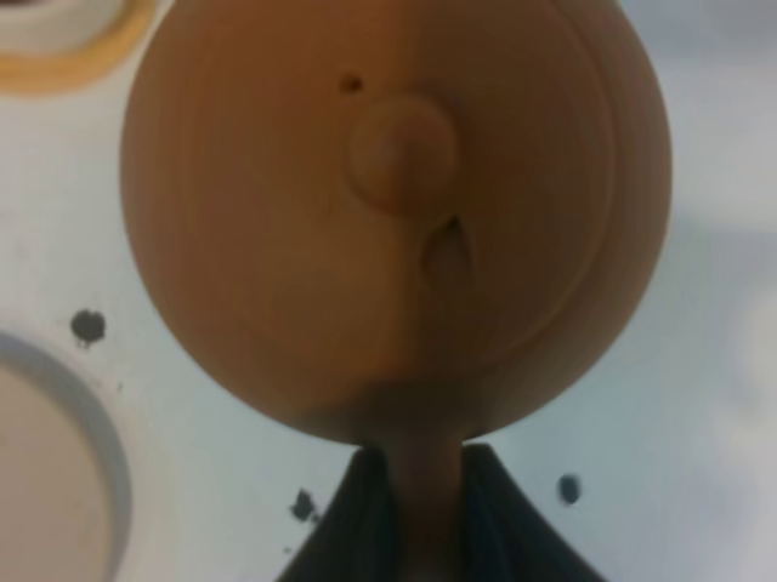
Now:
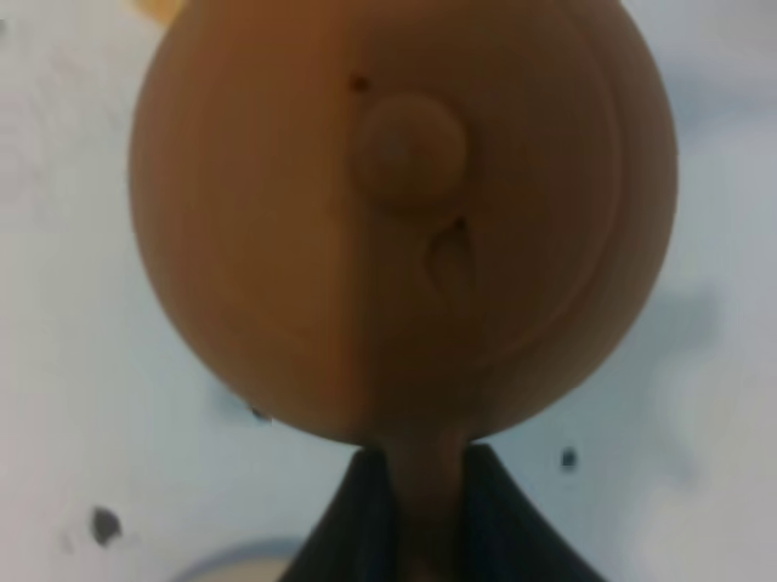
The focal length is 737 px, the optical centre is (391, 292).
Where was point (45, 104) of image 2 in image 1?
out of view
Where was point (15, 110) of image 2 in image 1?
out of view
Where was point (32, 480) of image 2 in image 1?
out of view
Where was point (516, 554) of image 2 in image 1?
on the gripper
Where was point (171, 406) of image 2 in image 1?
out of view
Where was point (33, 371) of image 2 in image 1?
out of view
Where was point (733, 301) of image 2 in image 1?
out of view
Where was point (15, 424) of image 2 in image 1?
out of view
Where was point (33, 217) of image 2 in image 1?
out of view
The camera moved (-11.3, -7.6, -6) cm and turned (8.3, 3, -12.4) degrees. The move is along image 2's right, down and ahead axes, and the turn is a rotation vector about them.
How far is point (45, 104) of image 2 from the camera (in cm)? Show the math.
In image 1: out of view, so can't triangulate
Depth ≈ 24.2 cm
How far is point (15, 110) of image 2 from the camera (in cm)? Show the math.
In image 1: out of view, so can't triangulate
Depth ≈ 23.9 cm
